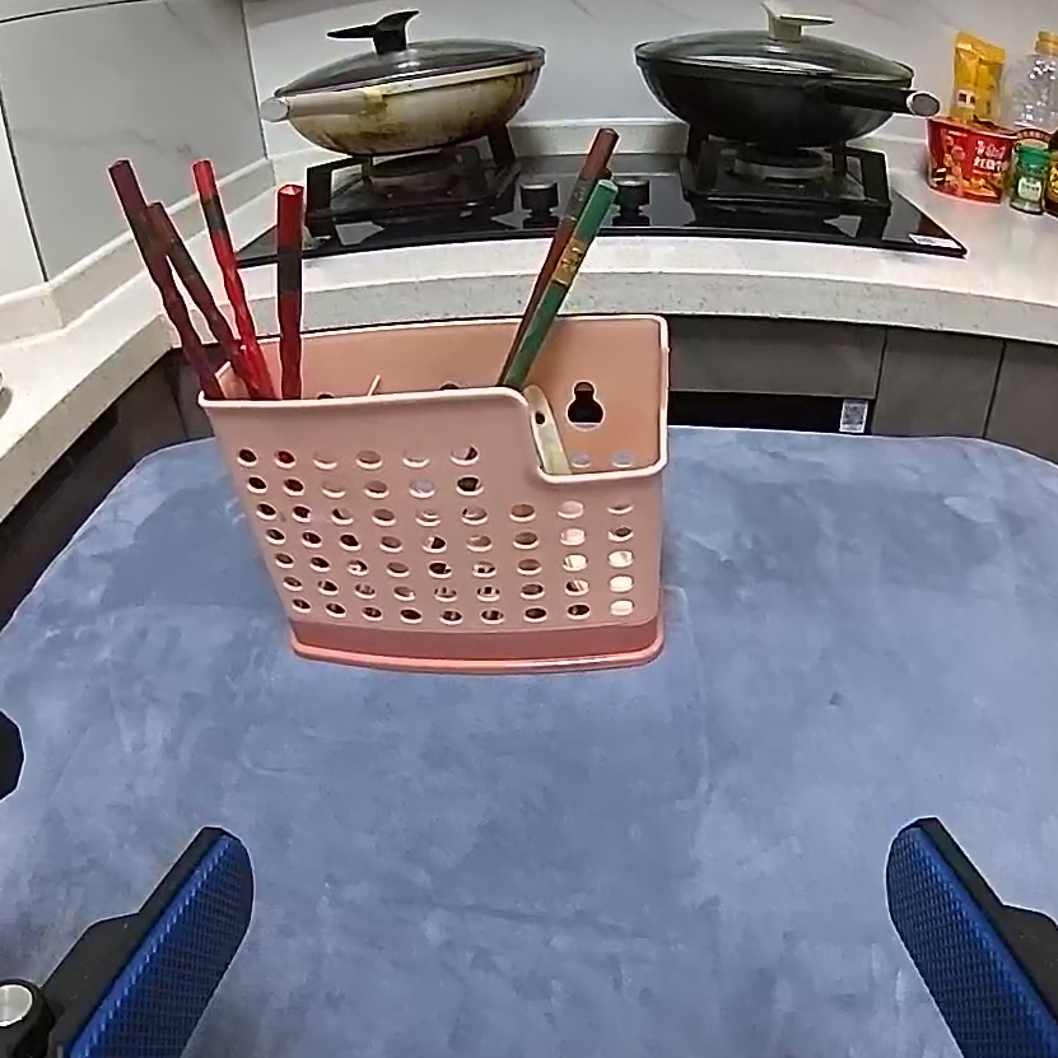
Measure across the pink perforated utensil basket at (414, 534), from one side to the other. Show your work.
Actual span ≈ 15.8 cm
Opposite edges: (432, 323), (444, 671)
Span in pixels = √((444 - 432)² + (671 - 323)²) = 348 px
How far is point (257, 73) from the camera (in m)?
0.94
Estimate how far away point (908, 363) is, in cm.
63.9
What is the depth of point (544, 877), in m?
0.29
